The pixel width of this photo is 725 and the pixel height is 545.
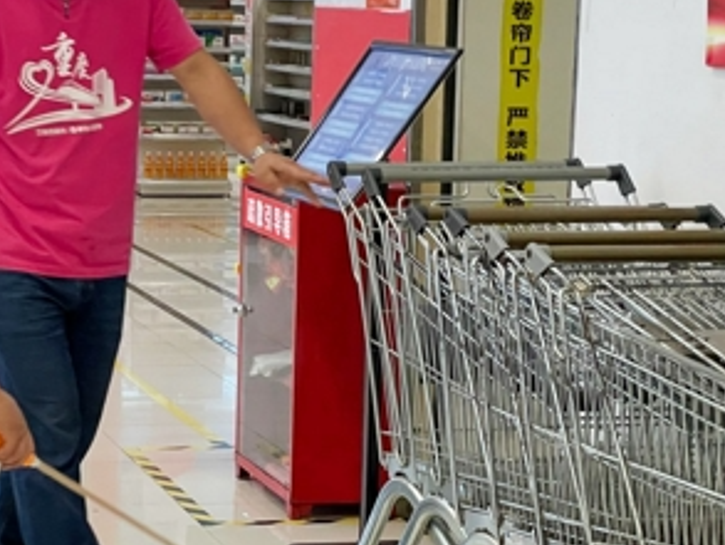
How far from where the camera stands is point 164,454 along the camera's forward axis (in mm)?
6433

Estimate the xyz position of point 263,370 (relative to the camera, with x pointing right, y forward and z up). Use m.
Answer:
(-0.30, 5.92, -0.30)

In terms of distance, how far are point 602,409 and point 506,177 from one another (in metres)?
1.00

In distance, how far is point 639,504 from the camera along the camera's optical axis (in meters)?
3.22

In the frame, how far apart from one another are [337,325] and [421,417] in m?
1.51

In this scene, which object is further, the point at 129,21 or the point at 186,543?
the point at 186,543

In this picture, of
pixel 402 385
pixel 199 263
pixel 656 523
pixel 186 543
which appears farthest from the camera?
pixel 199 263

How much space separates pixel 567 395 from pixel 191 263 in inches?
329

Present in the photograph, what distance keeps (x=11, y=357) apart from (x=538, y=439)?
4.13 feet

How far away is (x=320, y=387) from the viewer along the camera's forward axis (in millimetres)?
5467

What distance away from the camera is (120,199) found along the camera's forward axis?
431 cm

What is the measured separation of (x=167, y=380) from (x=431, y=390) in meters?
4.10

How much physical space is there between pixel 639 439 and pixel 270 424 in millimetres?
2739

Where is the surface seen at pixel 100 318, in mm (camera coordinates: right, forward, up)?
(-581, 4306, -101)

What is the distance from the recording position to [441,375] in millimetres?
3708

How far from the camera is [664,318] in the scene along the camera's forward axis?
329 centimetres

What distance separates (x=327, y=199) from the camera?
4702 millimetres

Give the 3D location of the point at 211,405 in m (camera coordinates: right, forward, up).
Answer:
(-0.57, 7.35, -0.50)

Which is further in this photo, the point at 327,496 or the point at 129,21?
the point at 327,496

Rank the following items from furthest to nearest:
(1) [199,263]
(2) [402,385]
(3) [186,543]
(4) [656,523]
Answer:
(1) [199,263] → (3) [186,543] → (2) [402,385] → (4) [656,523]

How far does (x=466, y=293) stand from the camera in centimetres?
360

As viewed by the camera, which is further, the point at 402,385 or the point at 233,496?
the point at 233,496

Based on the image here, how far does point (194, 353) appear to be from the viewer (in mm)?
8516
